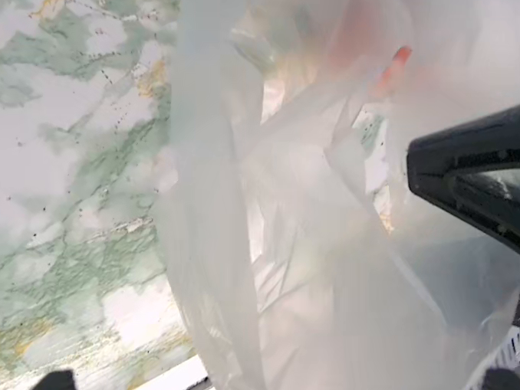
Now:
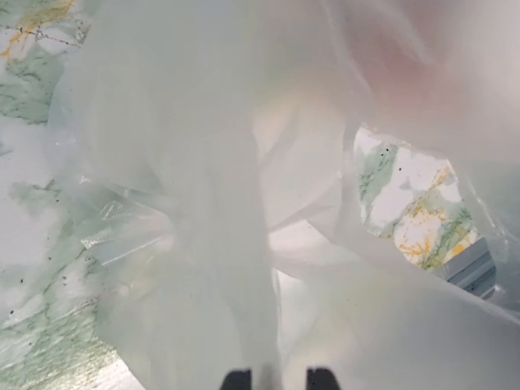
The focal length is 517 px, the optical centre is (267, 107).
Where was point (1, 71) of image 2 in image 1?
[35, 27]
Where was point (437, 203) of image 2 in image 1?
hidden
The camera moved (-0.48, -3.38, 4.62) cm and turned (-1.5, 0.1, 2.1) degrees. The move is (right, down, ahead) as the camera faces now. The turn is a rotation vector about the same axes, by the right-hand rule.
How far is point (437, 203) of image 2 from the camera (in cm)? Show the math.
Match in image 1: hidden, so can't triangulate
Depth ≈ 46.5 cm
